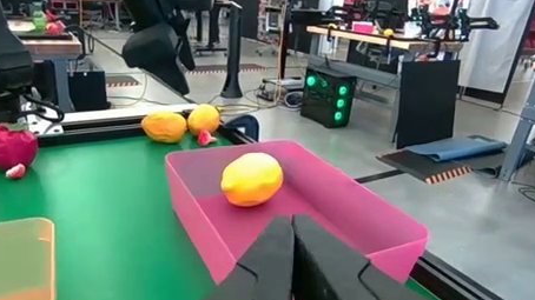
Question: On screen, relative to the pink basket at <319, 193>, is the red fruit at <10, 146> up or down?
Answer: up

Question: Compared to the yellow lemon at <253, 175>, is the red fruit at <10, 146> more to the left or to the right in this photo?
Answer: left

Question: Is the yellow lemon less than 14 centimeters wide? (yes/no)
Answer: yes

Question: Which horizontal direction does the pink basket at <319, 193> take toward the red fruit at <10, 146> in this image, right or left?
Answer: left

